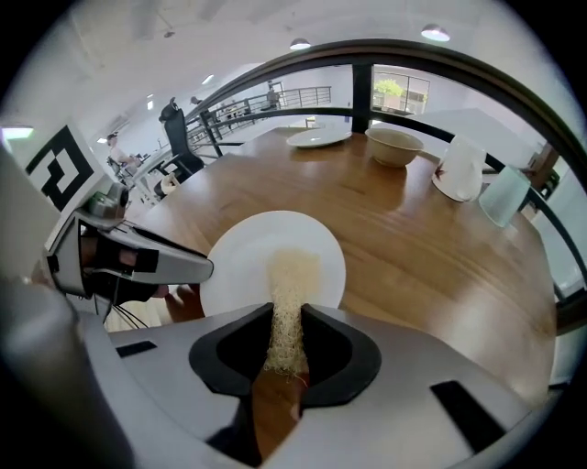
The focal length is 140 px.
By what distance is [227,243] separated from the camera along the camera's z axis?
163 mm

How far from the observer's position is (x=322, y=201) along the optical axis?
0.190 meters

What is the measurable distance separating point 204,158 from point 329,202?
204.4cm

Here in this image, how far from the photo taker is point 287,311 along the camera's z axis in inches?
3.71

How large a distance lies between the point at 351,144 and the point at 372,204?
22.3 centimetres

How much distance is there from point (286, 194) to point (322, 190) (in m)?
0.056

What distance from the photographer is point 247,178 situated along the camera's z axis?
269 millimetres

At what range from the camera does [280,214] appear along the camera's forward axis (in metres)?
0.174

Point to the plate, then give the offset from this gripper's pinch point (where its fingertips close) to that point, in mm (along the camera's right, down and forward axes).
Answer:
(249, 267), offset (-41, -18, 41)

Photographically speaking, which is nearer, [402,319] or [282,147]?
[402,319]

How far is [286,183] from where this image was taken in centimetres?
23.1

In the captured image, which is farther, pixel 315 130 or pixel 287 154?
pixel 315 130

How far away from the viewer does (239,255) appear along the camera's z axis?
0.157 metres

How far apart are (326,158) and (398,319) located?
293 millimetres

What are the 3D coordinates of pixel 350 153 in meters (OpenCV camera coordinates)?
(0.126, -0.179, 0.265)

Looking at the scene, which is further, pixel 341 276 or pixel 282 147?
pixel 282 147

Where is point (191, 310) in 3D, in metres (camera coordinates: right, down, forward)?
(-0.117, 0.087, 0.128)

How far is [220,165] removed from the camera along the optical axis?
35.5 centimetres
